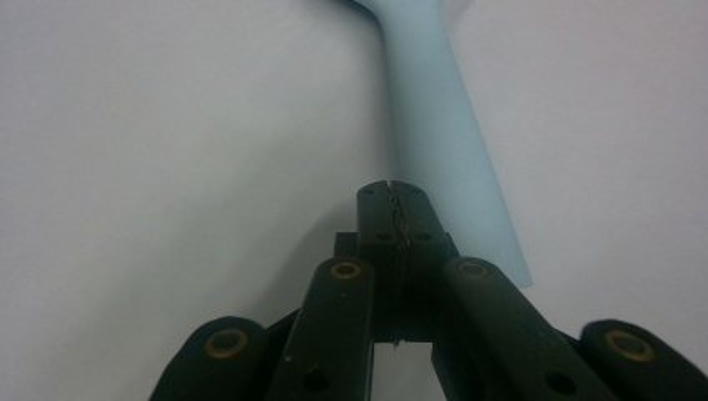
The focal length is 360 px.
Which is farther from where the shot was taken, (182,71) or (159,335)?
(182,71)

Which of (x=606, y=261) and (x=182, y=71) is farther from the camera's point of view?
(x=182, y=71)

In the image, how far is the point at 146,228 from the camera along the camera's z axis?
0.132m

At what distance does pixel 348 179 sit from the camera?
0.130m

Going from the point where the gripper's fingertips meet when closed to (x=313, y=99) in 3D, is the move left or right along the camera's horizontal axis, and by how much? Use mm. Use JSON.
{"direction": "left", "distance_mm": 25}

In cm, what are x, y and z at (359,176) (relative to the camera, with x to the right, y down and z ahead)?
(0.2, -0.9, 13.0)

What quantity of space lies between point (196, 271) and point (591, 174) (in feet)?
0.465

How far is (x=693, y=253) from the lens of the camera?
4.59 inches

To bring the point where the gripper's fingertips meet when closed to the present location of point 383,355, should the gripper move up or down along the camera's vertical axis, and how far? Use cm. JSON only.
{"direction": "down", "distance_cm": 4.6}

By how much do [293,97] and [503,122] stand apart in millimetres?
79

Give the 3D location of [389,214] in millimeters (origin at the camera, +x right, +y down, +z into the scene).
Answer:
(9, 3, 90)

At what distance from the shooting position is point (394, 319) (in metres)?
0.081

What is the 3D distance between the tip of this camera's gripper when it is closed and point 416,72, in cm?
4.4

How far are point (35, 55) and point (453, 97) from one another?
0.173m

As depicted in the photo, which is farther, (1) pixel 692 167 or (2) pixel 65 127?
(2) pixel 65 127

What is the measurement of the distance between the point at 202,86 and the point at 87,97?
0.159 ft

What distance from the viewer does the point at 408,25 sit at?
12.3 cm

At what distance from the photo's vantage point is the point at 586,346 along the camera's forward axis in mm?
60

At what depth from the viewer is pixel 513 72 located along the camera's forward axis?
0.441 feet

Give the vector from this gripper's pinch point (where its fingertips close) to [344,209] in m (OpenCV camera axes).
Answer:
(-0.013, 0.001, 0.016)

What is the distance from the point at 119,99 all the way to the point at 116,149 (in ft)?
0.071

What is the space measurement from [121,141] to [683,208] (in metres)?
0.204

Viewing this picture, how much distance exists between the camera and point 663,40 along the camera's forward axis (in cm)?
13.3

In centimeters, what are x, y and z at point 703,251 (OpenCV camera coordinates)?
(11.3, 1.6, 11.6)

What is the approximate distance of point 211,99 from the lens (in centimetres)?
14.2
